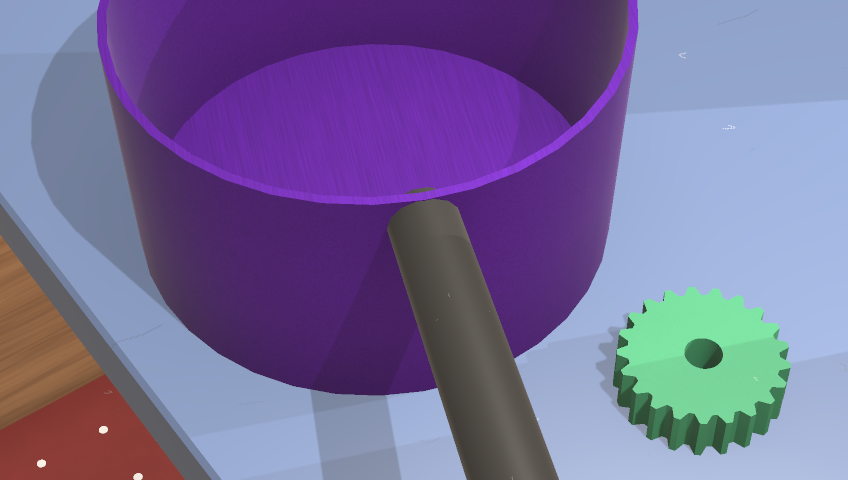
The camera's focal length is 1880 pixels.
The scene depth at the pot at column 376, row 137 is 68 cm.
Between the gear at column 701, row 370 and the surface at column 326, row 113, the more distant from the lens is the surface at column 326, row 113.
Between the surface at column 682, row 94 and the surface at column 267, row 441, the object deeper in the scene is the surface at column 682, row 94.
In camera coordinates, the surface at column 203, row 422 has a depth of 60 cm.
The direct distance between the surface at column 326, row 113 and the pot at column 376, row 137 works out to 2 cm.
The distance separating the surface at column 682, row 94 and the gear at column 701, row 370 is roughly 14 cm.
Along the camera's viewing axis, the surface at column 566, row 311 is 62 cm out.
